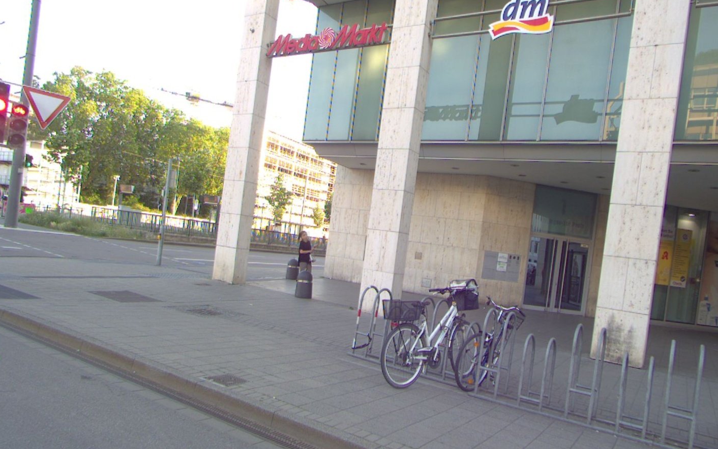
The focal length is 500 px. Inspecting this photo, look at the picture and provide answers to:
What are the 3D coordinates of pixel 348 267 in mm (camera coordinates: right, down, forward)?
(-410, 1583, 19079)

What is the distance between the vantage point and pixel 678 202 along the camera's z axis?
16684 millimetres

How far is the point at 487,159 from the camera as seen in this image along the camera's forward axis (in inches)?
564

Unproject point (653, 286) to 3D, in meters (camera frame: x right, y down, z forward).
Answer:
(5.08, 1.02, 8.49)

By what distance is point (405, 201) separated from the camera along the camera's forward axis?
11.4 meters

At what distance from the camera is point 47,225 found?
1101 inches

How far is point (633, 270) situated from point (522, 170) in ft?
21.5

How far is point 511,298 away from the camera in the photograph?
1675cm

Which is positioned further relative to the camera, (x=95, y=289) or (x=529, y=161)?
(x=529, y=161)

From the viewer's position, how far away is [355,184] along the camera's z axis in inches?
759

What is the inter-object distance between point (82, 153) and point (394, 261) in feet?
86.4

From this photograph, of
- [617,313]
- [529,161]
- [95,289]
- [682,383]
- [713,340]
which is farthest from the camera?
[713,340]

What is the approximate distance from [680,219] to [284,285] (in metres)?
14.1

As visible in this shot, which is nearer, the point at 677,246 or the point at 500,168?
the point at 500,168

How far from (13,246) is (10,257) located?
2.64 meters

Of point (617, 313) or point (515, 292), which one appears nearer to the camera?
point (617, 313)

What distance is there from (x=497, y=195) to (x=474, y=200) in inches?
31.0

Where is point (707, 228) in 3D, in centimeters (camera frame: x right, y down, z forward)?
(1381, 15, 1953)

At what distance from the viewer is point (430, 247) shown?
690 inches

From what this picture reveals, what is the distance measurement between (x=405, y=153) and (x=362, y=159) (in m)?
5.50

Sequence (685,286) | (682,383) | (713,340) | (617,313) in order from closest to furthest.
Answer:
1. (682,383)
2. (617,313)
3. (713,340)
4. (685,286)

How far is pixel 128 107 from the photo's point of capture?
80.3 meters

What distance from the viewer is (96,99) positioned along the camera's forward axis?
259 ft
